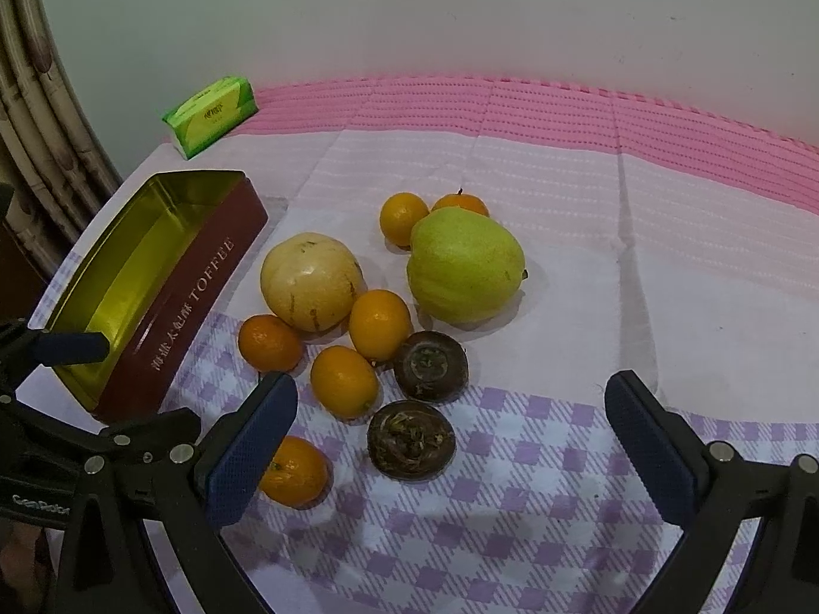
Query: What's the camera depth reading for the dark brown round fruit at 431,370? No need to be exact. Reply in plain English.
Result: 7 inches from the camera.
Query: The pale yellow round fruit at 312,281 and the green tissue pack: which is further from the camera? Reply in plain English.
Result: The green tissue pack is more distant.
Query: gripper aperture needed for the green pear-like fruit at 464,265? No need to be exact. Reply in plain English.
Result: 2 inches or so.
Query: How far into the scene is the green pear-like fruit at 464,265, counting from the camera? No need to be exact. Reply in plain English.
Result: Looks like 7 inches.
